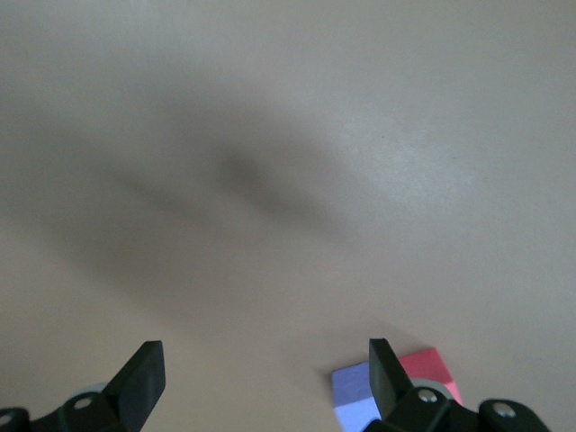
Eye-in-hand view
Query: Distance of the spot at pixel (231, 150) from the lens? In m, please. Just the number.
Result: 0.37
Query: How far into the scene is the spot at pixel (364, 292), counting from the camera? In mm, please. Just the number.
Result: 382
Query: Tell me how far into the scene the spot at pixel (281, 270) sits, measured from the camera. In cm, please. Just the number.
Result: 39
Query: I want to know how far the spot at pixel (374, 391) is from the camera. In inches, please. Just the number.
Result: 5
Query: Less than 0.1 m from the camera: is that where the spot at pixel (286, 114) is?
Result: No
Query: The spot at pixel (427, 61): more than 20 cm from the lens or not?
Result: Yes
